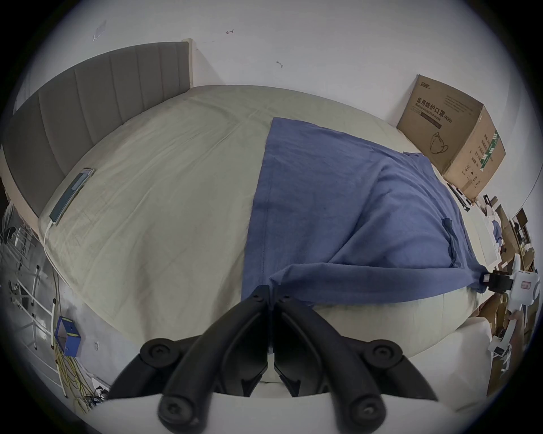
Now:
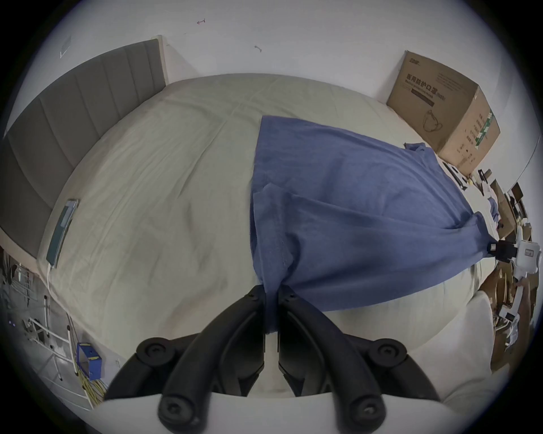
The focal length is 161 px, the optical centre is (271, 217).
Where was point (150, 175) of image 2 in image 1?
[167, 155]
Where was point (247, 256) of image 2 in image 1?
[245, 227]
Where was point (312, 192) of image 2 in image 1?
[313, 183]
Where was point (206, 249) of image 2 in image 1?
[207, 216]
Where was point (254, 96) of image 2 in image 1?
[271, 105]
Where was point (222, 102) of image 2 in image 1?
[241, 107]
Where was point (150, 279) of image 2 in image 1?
[147, 237]
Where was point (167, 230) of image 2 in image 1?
[174, 197]
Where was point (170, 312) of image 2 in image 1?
[157, 268]
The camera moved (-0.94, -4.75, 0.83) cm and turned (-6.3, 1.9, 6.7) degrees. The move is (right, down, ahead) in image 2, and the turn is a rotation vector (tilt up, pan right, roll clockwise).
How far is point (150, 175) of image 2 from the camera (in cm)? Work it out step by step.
Match in image 1: (167, 155)
Lens distortion: too large to triangulate
Depth ≈ 21.7 cm
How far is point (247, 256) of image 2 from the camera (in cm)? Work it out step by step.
Match in image 1: (245, 227)
Lens distortion: small
Without the rotation = (245, 227) rotated by (6.3, -1.9, -6.7) degrees = (240, 213)
Shift in y = 213 − 256 = -43 px
Pixels from centre = 213 − 217 = -4 px
Depth = (focal length × move down − pixels from centre × move ahead) ÷ shift = (161 × (-4.75) − (-4) × 0.83) ÷ (-43) = (-764.75 − (-3.32)) ÷ (-43) = -761.43 ÷ (-43) = 17.7 cm
